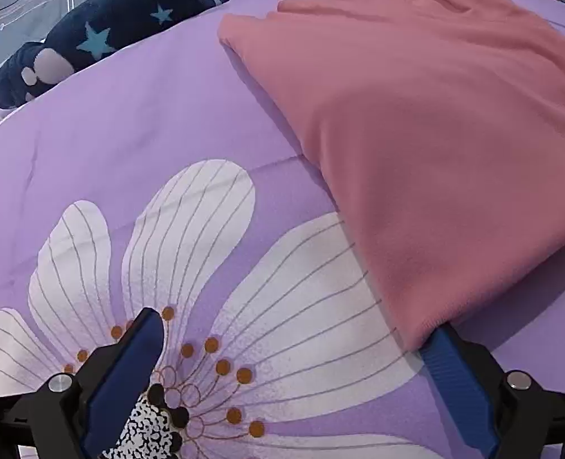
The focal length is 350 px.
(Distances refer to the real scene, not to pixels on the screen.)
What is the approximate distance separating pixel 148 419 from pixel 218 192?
0.354ft

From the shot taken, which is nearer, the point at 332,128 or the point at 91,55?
the point at 332,128

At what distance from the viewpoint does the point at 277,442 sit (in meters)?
0.096

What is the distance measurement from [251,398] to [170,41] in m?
0.309

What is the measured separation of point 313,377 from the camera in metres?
0.108

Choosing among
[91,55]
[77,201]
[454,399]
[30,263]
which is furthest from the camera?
[91,55]

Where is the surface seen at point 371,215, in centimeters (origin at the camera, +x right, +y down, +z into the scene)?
(3.2, -0.5, 12.3)

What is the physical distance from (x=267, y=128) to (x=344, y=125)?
63 millimetres

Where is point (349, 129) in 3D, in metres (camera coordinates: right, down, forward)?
(0.027, -0.040, 0.135)

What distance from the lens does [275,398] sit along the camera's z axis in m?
0.105

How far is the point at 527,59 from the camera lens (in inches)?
5.96

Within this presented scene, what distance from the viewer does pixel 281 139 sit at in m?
0.181

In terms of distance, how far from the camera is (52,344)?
0.421 ft

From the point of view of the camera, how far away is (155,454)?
9.8cm

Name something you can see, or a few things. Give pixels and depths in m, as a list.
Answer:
- purple flowered bedcover (126,166): 0.194 m
- pink garment (425,132): 0.129 m

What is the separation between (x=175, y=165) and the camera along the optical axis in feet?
0.606

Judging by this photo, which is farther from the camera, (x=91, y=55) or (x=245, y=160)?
(x=91, y=55)

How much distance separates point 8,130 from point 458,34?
0.438 metres
